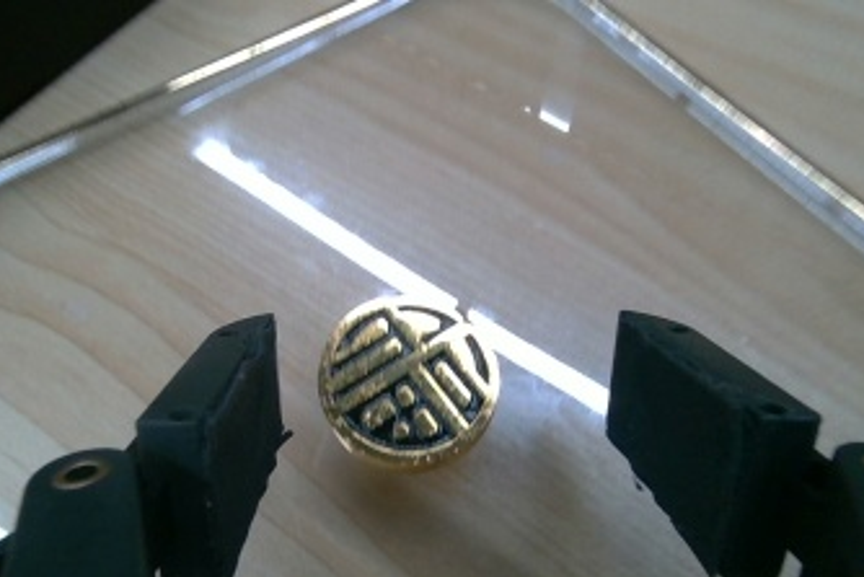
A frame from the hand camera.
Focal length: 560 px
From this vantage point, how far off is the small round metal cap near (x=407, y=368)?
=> 4.0 in
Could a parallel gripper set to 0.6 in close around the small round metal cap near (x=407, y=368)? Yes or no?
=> No
